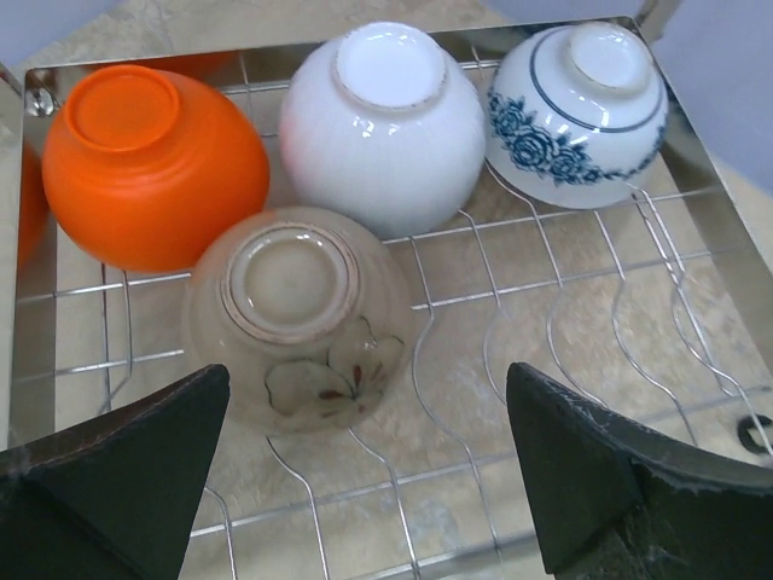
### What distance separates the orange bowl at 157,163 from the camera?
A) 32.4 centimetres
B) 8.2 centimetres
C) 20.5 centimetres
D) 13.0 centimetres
C)

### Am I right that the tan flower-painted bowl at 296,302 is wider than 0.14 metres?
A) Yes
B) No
B)

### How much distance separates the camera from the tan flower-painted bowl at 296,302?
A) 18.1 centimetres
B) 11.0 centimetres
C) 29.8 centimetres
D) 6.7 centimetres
A)

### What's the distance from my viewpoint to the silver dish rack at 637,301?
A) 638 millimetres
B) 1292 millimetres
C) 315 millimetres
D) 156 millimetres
C)

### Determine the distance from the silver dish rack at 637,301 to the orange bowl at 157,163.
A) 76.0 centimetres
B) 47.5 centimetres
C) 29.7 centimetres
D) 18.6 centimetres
C)

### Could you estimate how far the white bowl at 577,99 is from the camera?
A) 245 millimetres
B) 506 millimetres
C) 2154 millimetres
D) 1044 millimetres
A)

